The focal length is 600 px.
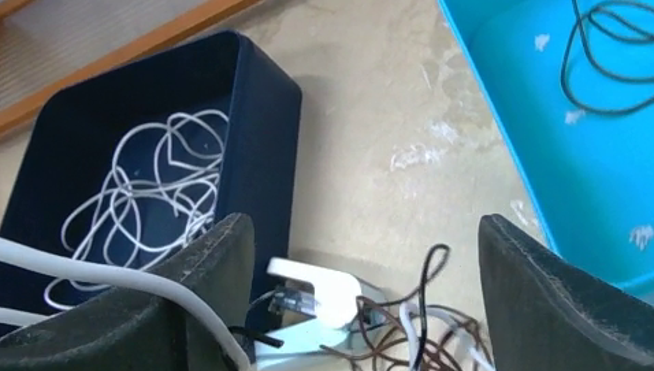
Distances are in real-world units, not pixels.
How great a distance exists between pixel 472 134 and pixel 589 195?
70mm

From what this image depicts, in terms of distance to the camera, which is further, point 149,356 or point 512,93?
point 512,93

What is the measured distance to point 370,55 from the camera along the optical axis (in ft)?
1.208

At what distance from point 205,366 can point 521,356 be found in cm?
5.6

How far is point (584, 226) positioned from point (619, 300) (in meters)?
0.182

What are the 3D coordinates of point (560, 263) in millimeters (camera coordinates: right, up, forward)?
(43, -14, 106)

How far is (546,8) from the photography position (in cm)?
30.9

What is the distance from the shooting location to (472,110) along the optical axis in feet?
1.027

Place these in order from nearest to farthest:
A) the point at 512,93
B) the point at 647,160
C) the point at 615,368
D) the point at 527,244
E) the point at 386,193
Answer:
the point at 615,368 → the point at 527,244 → the point at 647,160 → the point at 512,93 → the point at 386,193

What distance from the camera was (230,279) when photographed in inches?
4.81

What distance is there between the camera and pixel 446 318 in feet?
0.902

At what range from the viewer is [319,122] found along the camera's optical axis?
36.7cm

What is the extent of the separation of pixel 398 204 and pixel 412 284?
44mm

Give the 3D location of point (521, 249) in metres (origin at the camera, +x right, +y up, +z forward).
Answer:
(0.037, -0.012, 0.112)

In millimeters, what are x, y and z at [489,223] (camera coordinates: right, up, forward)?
(38, -9, 135)

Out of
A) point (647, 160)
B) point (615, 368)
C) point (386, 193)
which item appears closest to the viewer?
point (615, 368)

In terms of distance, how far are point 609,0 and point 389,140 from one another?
0.136 metres

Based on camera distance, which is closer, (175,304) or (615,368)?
(615,368)

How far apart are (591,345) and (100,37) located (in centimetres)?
53.4

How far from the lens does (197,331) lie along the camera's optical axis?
0.332ft

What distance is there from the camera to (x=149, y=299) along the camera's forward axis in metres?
0.094

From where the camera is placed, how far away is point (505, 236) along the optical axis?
0.399 feet

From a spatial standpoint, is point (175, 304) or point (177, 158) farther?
point (177, 158)
